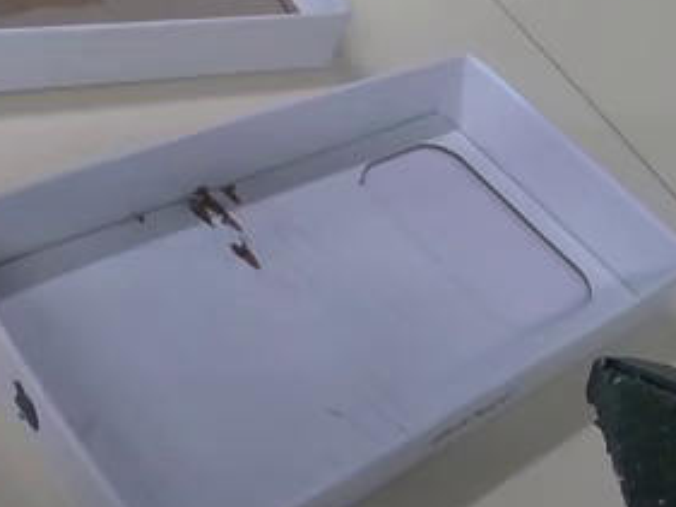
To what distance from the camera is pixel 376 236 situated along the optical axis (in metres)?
0.263

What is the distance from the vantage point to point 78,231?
0.229m

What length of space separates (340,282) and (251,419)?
5.2 centimetres

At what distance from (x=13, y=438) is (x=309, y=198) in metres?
0.111

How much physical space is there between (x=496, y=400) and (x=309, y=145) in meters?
0.093

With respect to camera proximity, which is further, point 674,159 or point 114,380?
point 674,159

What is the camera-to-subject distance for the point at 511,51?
0.353 m

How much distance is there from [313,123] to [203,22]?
0.044 metres

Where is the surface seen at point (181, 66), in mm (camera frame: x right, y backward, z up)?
(-47, -284, 56)

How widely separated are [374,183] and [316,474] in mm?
102

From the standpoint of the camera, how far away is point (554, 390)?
24.4cm

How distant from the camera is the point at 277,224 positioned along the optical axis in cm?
25.4

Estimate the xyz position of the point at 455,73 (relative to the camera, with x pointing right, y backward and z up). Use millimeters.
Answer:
(35, -305, 55)

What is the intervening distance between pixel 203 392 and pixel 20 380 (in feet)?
0.144

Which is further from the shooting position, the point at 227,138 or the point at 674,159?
the point at 674,159

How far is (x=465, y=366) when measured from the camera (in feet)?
0.788

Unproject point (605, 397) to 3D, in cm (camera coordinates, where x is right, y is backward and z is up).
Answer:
(2.8, -10.7, -1.6)

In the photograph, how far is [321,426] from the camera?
21.3 centimetres

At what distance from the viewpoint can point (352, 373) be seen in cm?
22.7

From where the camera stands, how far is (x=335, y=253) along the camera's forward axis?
0.833 feet
